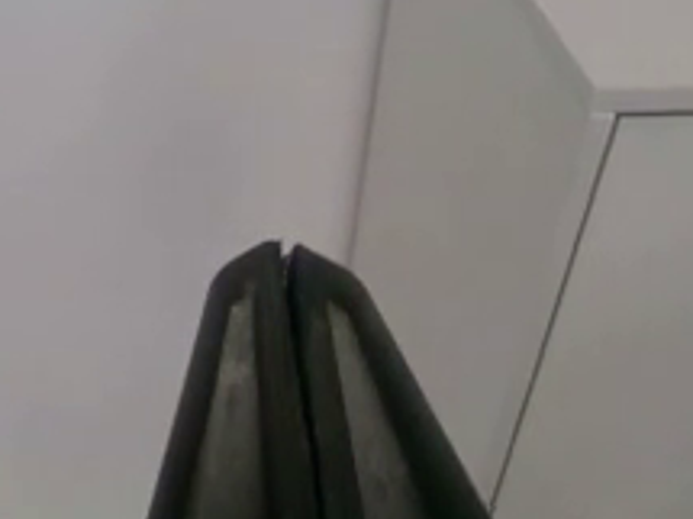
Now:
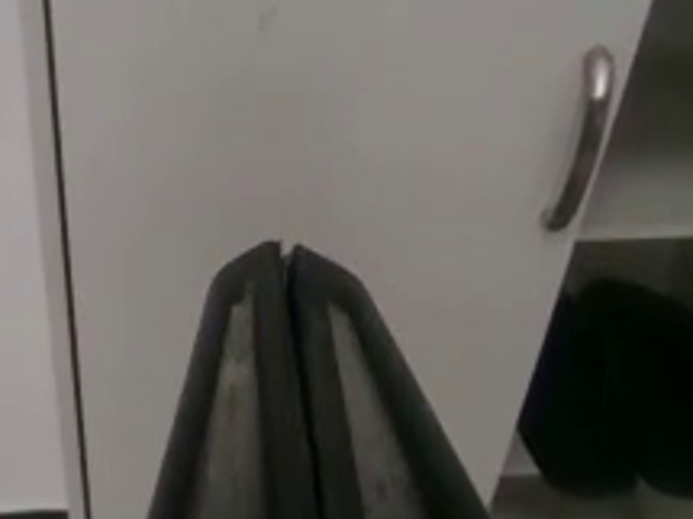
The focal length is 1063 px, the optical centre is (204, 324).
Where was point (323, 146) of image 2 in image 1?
out of view
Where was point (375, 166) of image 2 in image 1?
out of view
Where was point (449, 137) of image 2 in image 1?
out of view
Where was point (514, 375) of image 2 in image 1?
out of view
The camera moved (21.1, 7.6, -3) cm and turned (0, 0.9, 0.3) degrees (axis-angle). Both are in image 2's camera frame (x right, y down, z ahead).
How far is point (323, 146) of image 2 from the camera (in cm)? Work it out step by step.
Same point in image 1: out of view, so can't triangulate
Depth: about 50.6 cm
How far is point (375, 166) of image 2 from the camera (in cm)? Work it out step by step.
Same point in image 1: out of view, so can't triangulate
Depth: about 51.7 cm
